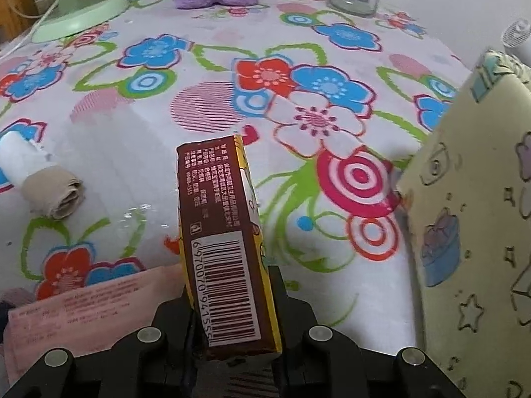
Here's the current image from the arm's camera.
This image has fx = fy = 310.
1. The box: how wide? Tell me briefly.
roughly 2.3 cm
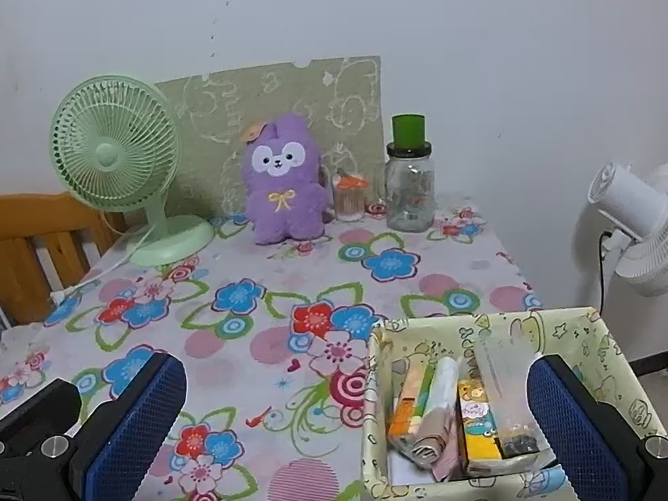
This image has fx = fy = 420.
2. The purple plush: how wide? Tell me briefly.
roughly 12.6 cm
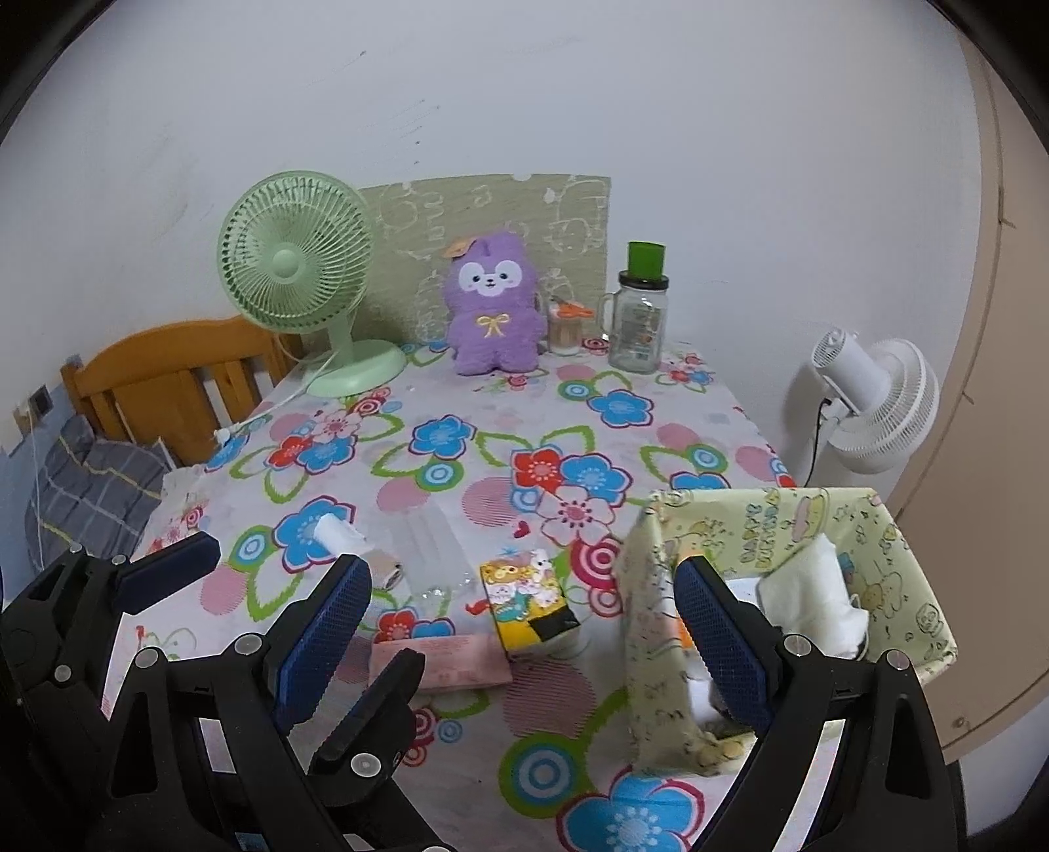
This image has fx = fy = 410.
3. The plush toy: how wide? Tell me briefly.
roughly 12.7 cm
